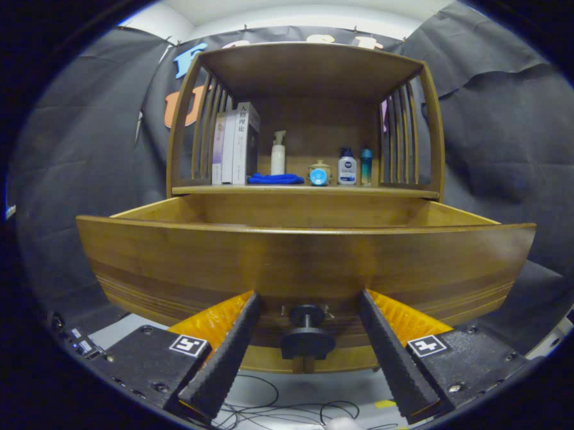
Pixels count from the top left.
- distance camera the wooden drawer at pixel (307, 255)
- 13.3 cm
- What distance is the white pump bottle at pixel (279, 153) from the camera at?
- 62.6 cm
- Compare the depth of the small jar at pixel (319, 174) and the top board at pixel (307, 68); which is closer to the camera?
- the small jar
